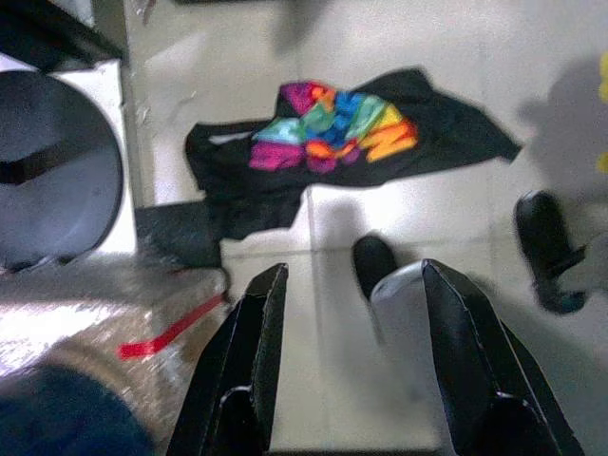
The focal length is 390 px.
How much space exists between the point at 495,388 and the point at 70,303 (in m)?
0.469

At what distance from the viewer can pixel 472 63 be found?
0.586 metres

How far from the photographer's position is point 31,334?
0.430 meters

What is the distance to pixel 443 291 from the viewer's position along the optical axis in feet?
0.310

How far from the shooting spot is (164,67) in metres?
0.635

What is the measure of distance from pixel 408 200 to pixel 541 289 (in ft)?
0.791

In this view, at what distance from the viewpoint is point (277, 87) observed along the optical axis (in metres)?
0.621

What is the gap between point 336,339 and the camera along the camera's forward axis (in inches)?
25.31

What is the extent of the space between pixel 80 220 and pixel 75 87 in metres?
0.211

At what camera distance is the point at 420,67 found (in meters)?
0.595

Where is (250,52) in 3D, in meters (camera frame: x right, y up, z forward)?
(-0.088, 0.280, 0.620)

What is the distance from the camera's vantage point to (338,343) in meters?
0.643

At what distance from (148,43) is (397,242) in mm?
525

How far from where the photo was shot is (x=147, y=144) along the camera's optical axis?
2.118ft

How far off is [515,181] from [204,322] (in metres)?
0.515

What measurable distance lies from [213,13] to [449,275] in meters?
0.661

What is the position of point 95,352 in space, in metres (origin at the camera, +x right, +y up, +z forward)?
(-0.228, -0.138, 0.416)

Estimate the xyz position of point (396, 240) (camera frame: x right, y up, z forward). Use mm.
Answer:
(148, -24, 623)

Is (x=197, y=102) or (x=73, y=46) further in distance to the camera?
(x=197, y=102)
